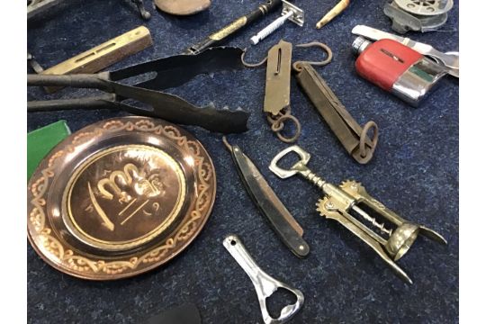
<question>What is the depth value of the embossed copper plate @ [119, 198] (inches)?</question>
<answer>26.7</answer>
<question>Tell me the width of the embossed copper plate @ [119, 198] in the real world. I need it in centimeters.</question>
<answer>21.0</answer>
